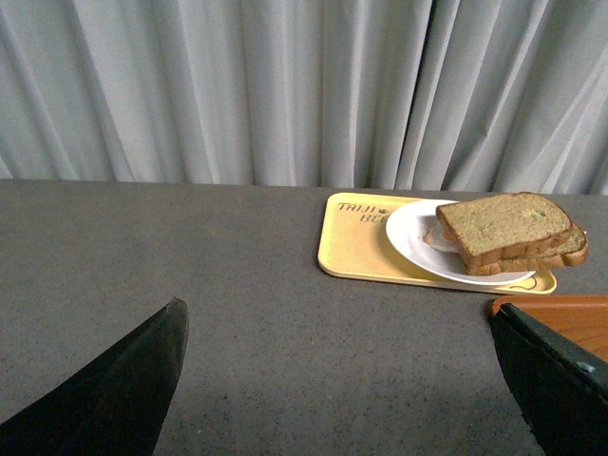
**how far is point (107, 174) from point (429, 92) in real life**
Roughly 61.1 cm.

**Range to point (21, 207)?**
Roughly 66.3 cm.

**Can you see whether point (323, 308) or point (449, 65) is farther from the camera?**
Point (449, 65).

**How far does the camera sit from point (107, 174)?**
Roughly 73.8 cm.

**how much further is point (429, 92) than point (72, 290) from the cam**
Roughly 13.1 cm.

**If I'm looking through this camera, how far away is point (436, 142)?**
Roughly 66.0 cm.

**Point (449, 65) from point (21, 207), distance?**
Roughly 75.9 cm.

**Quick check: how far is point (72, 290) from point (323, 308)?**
Roughly 31.6 cm.

